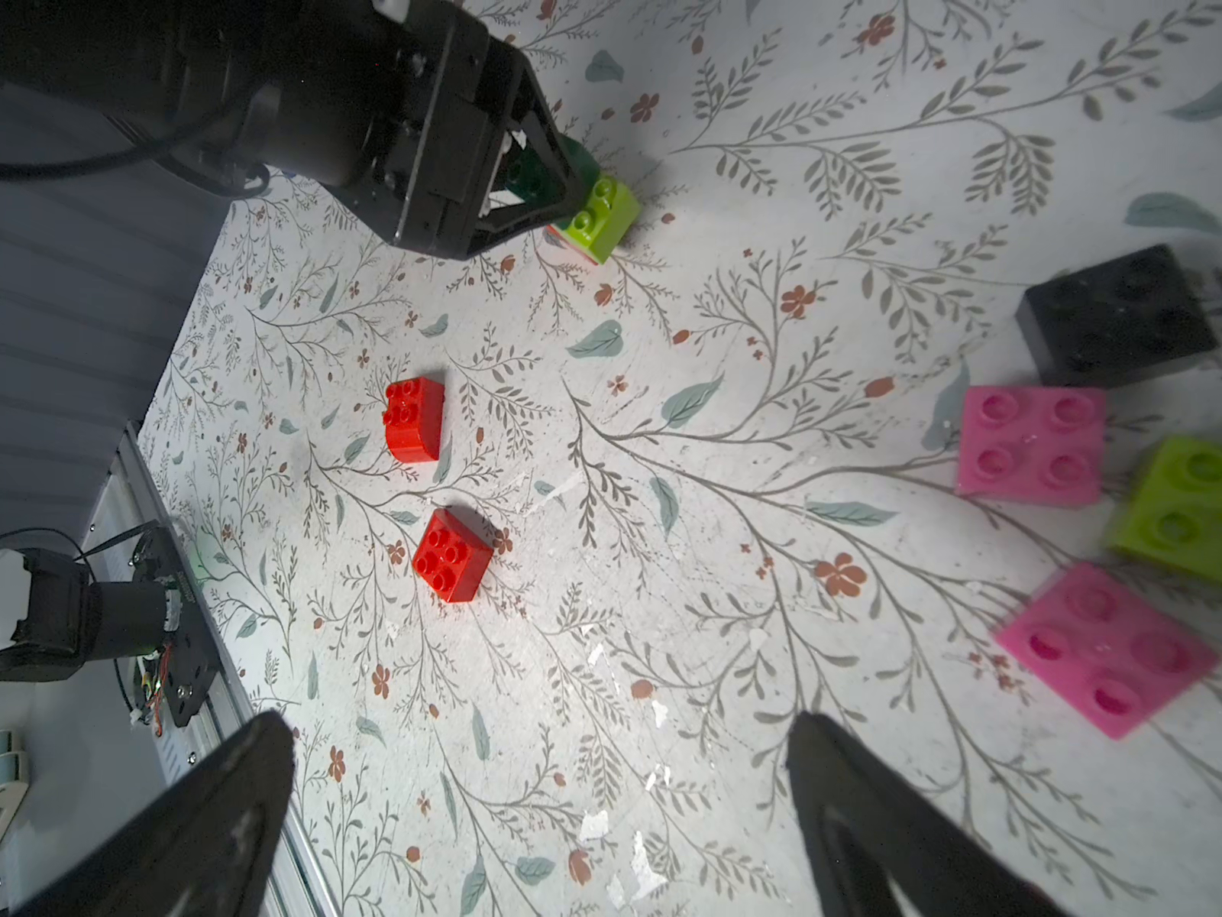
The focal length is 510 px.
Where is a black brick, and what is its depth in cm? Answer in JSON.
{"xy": [1116, 314], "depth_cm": 14.9}
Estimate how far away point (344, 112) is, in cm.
16.9
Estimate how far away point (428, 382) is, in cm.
32.4
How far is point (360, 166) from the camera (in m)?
0.185
